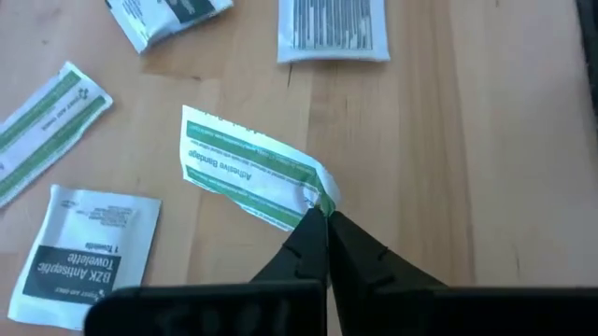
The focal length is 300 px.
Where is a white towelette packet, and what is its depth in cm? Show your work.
Location: (90, 250)
Edges: (32, 247), (142, 274)
Apparent span = sqrt((142 - 32)**2 + (274 - 247)**2) = 113 px
True span ~ 5.1 cm
Distance = focal length * true span / apparent span = 300 * 5.1 / 113 = 13.5 cm
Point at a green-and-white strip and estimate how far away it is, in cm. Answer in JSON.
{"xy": [42, 130], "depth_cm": 14.5}
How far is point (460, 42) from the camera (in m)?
0.158
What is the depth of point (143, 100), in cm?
14.9
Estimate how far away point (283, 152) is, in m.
0.105
